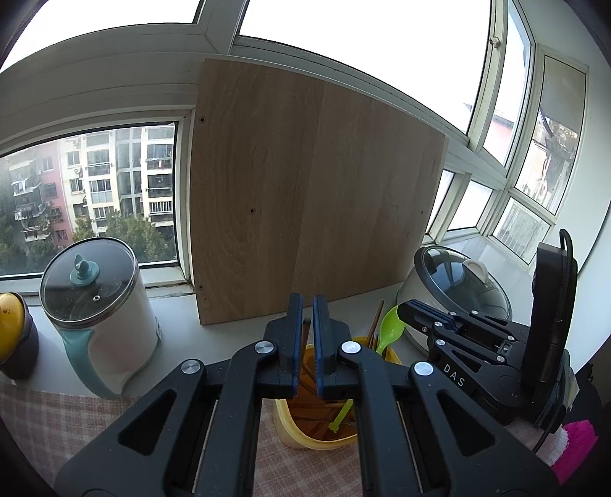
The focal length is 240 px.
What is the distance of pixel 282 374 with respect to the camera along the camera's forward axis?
0.070 meters

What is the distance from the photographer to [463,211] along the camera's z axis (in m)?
1.052

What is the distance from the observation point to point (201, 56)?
210mm

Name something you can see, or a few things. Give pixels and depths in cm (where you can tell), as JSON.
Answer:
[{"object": "pink brush", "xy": [577, 440]}, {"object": "wooden board", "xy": [313, 199], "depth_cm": 36.8}, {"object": "green plastic spoon", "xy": [391, 329], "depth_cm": 22.1}, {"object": "teal handle", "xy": [80, 357]}, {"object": "yellow-lidded dark jar", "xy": [12, 333]}, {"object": "yellow utensil holder", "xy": [290, 421], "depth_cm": 16.1}]

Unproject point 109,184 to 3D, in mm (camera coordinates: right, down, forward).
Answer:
(-346, -101, 294)

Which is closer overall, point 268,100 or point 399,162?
point 268,100

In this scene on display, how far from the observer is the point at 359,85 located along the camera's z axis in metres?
0.385

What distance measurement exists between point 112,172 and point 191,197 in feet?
0.634

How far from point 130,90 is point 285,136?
0.229 metres

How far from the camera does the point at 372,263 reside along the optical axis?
1.688ft

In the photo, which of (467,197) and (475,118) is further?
(467,197)

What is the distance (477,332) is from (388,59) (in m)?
0.568

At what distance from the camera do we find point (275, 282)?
1.330ft

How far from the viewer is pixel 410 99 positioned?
471mm

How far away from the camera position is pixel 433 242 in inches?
34.97

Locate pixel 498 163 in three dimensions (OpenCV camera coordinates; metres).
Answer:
(0.995, -0.404, 0.868)

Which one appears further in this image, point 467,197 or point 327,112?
point 467,197

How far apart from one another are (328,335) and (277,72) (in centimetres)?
31.1
